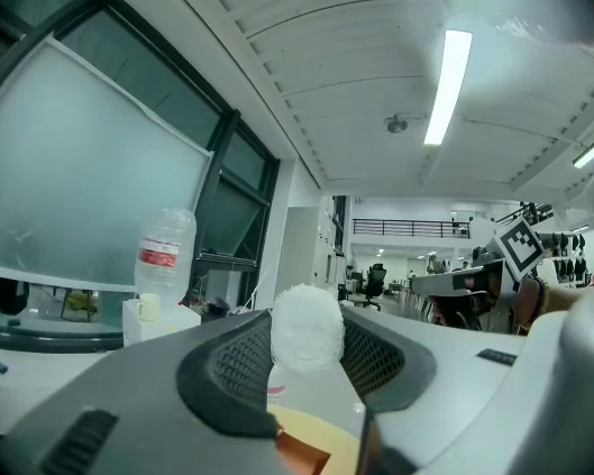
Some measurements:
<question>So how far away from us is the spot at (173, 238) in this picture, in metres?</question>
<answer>0.639m</answer>
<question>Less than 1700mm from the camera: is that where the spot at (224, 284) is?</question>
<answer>no</answer>
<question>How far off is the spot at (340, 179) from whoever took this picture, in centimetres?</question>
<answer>311.7cm</answer>
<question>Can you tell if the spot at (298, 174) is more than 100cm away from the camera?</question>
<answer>yes</answer>
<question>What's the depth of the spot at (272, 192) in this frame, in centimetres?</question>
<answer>218.4cm</answer>
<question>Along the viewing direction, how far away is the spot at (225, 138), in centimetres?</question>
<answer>136.6cm</answer>
